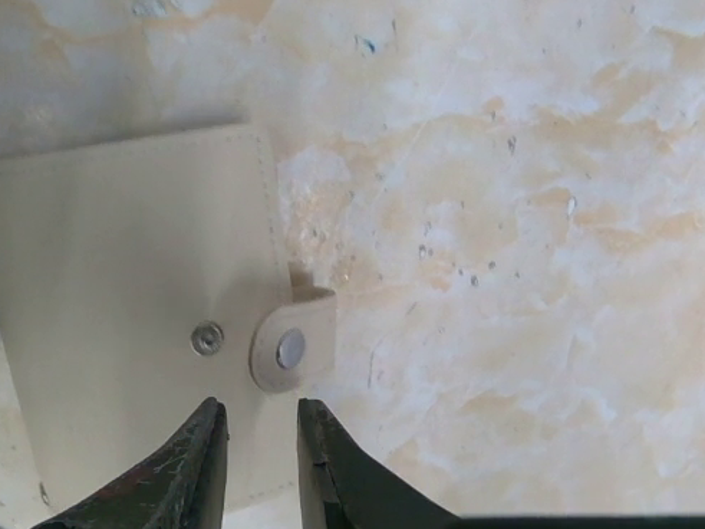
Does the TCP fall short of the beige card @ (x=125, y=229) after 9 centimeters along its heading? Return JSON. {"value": false}
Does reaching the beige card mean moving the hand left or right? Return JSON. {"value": "left"}
